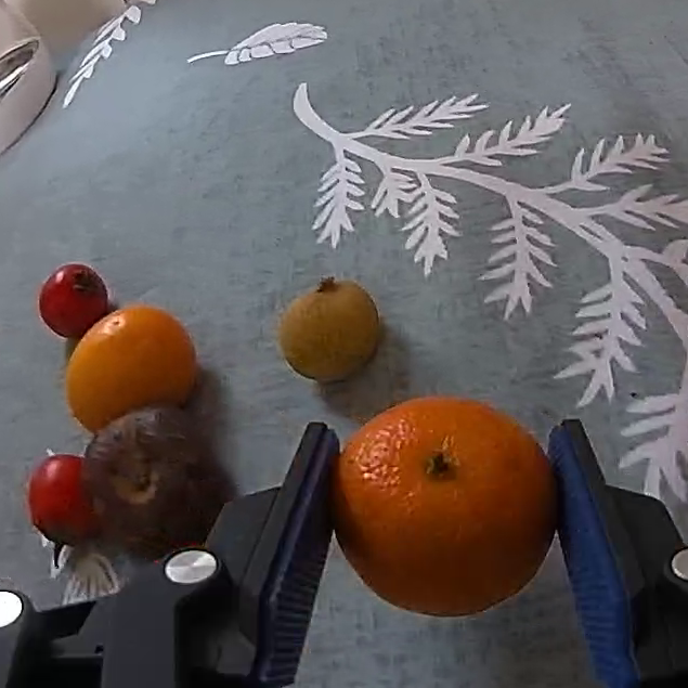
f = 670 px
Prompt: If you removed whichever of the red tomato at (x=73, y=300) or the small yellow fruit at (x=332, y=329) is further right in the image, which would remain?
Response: the red tomato

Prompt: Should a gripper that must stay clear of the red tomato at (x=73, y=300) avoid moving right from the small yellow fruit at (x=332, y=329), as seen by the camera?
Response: no

